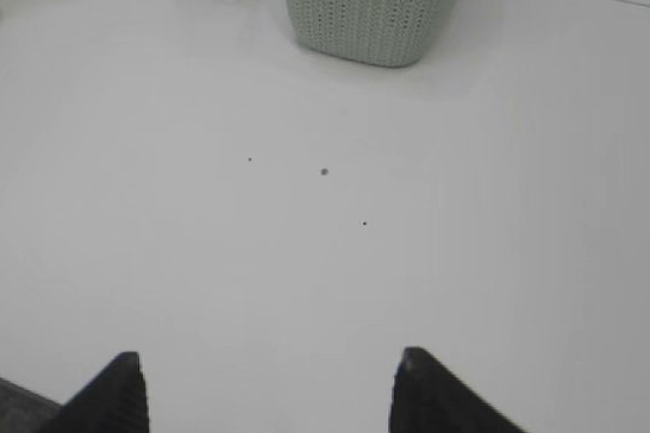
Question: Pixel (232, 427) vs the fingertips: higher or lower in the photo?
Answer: Lower.

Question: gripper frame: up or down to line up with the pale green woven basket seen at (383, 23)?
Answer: Up.

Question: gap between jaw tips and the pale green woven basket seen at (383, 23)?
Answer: Roughly 0.432 m.

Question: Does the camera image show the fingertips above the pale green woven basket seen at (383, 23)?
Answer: No.

